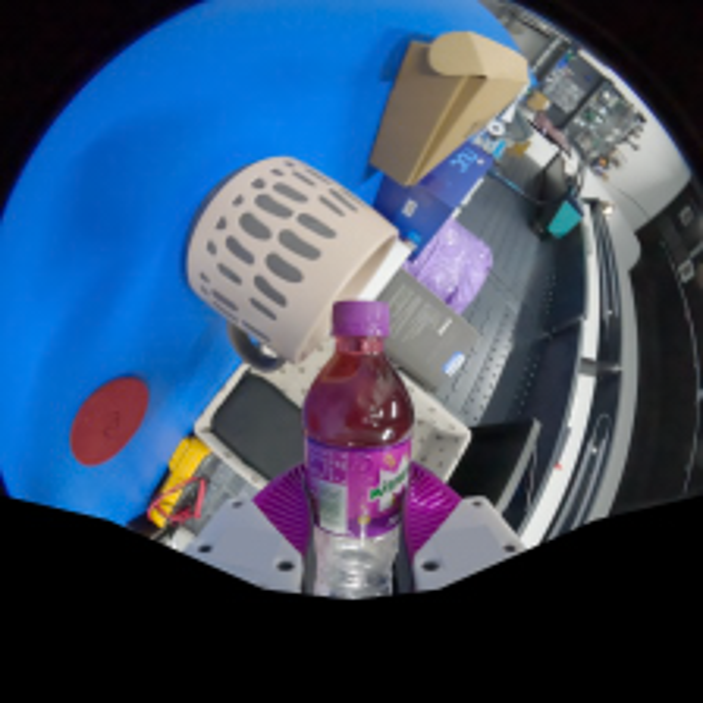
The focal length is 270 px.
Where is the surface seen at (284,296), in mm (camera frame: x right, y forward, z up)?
(-28, 108, 22)

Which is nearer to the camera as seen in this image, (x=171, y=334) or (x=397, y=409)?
(x=397, y=409)

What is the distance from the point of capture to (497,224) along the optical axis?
37.91 inches

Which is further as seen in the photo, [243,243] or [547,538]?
[547,538]

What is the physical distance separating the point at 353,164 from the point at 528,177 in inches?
72.25

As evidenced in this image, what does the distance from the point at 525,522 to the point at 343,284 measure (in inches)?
26.37

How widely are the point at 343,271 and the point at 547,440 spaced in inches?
28.94

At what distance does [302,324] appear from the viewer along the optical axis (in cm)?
11.0

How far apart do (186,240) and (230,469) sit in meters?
0.39

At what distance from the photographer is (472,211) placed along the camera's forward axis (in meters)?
0.94

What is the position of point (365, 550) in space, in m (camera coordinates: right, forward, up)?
(0.006, 0.104, -0.094)

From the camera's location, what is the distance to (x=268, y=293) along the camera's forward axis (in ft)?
0.36

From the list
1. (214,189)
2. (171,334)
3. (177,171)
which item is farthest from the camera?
(171,334)

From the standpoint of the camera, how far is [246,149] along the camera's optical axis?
10.4cm

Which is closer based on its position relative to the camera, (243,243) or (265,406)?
(243,243)

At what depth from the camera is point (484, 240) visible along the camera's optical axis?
2.974 ft

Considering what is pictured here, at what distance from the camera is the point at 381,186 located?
1.108ft

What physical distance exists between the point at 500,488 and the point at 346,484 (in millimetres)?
389

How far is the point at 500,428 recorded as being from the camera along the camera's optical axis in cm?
46.8

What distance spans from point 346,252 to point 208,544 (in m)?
0.12

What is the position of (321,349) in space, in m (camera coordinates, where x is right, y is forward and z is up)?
(-0.052, 0.461, 0.001)

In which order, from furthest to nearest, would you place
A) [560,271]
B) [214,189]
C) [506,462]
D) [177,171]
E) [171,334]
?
[560,271], [506,462], [171,334], [214,189], [177,171]

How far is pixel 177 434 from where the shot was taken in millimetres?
277
